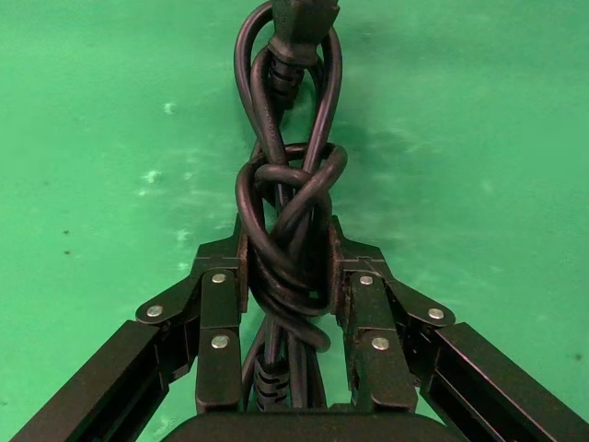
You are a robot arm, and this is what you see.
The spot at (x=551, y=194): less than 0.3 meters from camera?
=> Yes
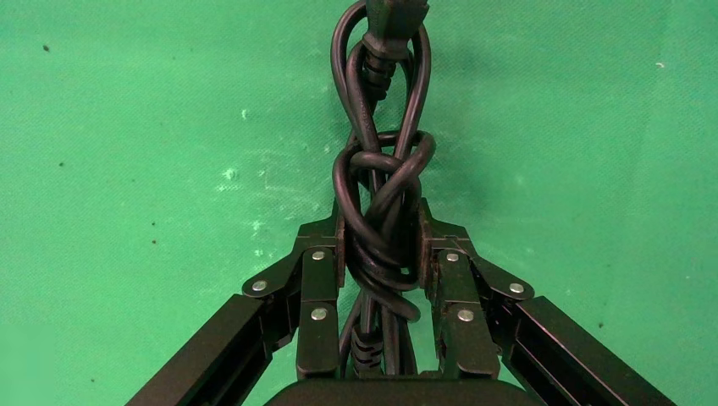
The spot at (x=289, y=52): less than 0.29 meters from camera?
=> Yes
